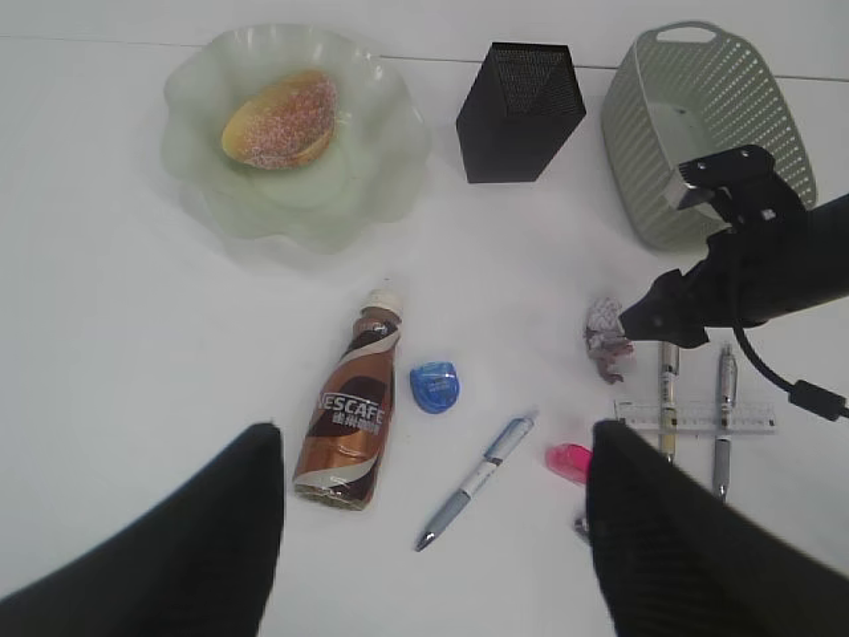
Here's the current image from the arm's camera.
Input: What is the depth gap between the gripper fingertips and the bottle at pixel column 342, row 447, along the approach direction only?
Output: Around 27.8 cm
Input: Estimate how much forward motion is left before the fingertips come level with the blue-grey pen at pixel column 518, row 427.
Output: Around 36.0 cm
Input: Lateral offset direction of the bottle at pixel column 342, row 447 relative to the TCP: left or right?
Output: Left
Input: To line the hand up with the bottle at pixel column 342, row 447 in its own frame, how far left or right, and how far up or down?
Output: Left 6.1 cm; down 18.4 cm
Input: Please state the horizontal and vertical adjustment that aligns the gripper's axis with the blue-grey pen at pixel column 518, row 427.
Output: Right 7.1 cm; down 22.0 cm
